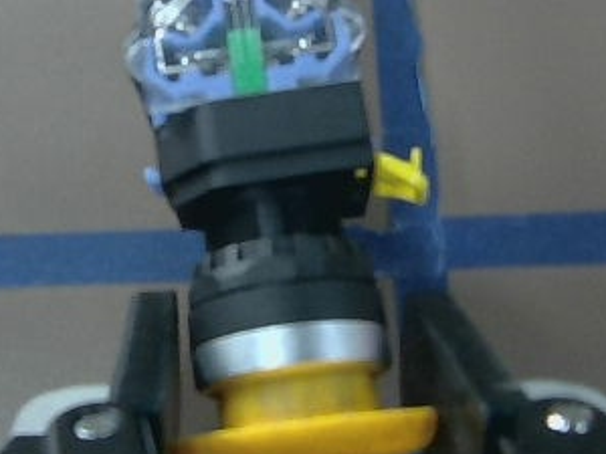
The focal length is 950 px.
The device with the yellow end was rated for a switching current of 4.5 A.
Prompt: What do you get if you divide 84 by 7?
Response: It's 12

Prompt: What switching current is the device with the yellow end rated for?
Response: 4.5 A

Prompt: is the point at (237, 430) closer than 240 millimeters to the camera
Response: yes

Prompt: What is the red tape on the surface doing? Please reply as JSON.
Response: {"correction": "The tape is blue, not red", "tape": "One strip runs across the surface and another crosses it"}

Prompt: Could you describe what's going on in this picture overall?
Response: A device with a black body, a silver ring, a yellow end and a clear and blue section sits over a brownish surface marked with crossing strips of tape. Dark gripper fingers reach in from the bottom on either side of it. The image is a little blurry.

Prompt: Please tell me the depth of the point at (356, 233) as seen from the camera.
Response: It's 170 millimeters away.

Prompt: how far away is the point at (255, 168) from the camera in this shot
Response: Roughly 140 millimeters.

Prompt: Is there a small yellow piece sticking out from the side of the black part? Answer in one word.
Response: Yes

